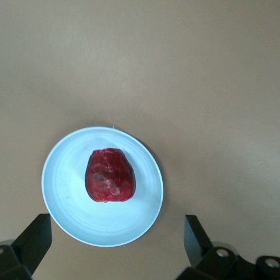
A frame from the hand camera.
please estimate depth for the plate at pixel (66, 198)
=> approx. 38.5 centimeters
Which is farther away in this picture, the spot at (41, 234) or the spot at (102, 19)?
=> the spot at (102, 19)
How far is the spot at (184, 134) from me, looking through this camera?
=> approx. 35.6 centimeters
What's the camera's distance to the spot at (107, 229)?
=> approx. 37.8 centimeters
Q: distance between the spot at (107, 229) and the plate at pixel (66, 198)?
=> approx. 8.7 centimeters
